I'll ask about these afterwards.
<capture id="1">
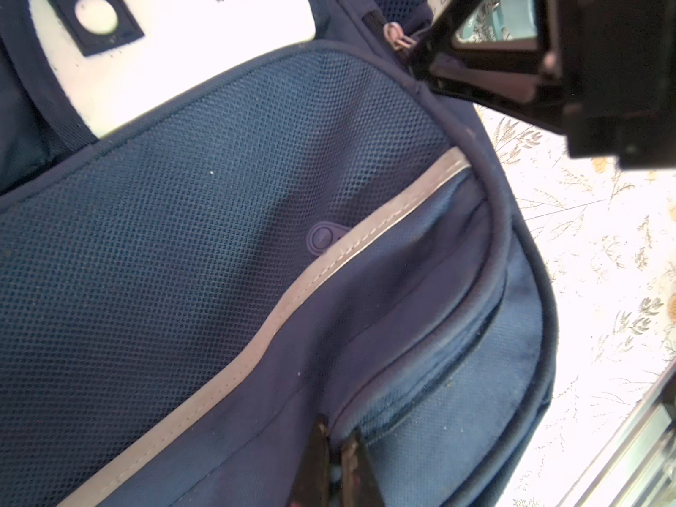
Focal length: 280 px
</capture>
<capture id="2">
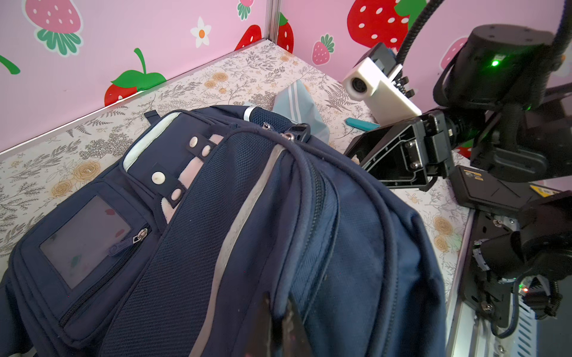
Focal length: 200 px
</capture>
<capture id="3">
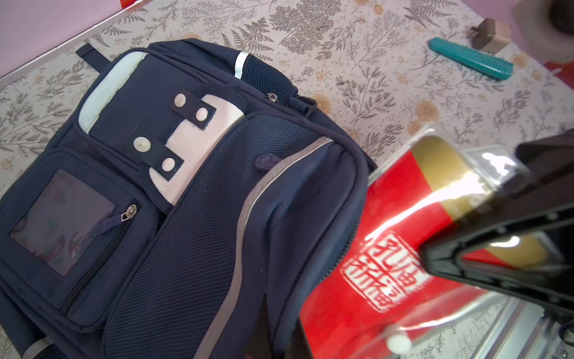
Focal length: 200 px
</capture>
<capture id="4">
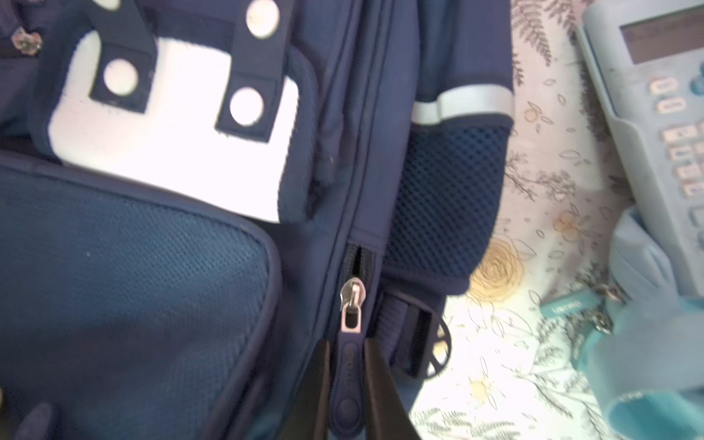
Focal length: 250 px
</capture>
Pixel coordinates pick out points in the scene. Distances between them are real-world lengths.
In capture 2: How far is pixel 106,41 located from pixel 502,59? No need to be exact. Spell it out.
six hundred five millimetres

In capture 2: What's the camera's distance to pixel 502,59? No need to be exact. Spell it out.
one hundred eighty-three millimetres

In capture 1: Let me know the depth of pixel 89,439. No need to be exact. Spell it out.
one hundred five millimetres

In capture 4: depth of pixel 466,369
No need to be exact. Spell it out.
one hundred fifty-seven millimetres

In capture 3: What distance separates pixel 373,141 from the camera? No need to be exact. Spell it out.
three hundred sixteen millimetres

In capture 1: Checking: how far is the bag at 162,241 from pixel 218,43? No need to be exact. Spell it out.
eighty-four millimetres

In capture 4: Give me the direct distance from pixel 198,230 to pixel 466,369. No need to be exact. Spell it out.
one hundred seventy-two millimetres

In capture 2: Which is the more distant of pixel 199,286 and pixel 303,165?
pixel 199,286

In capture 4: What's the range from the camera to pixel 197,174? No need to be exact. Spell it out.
one hundred three millimetres

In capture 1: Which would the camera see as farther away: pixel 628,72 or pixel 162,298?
pixel 162,298

